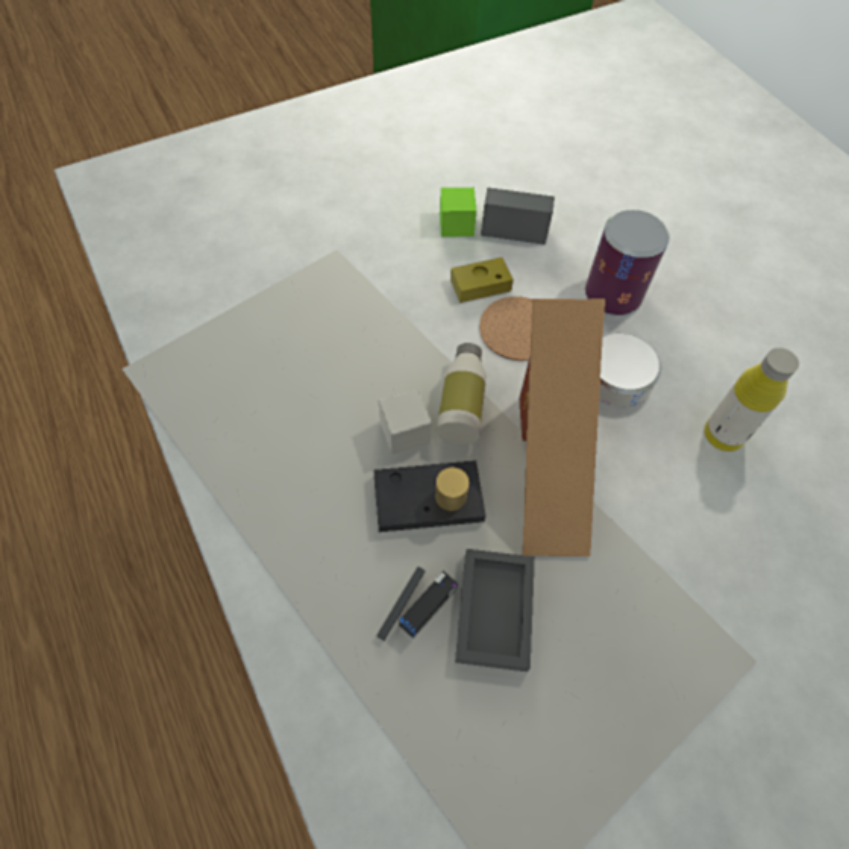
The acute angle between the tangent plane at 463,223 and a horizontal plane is 90 degrees.
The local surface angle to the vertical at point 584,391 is 50 degrees.
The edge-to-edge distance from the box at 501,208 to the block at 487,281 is 0.053 m.
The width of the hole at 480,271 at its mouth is 0.020 m.
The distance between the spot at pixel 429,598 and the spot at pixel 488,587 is 0.061 m.
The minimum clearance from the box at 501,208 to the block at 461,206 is 0.008 m.
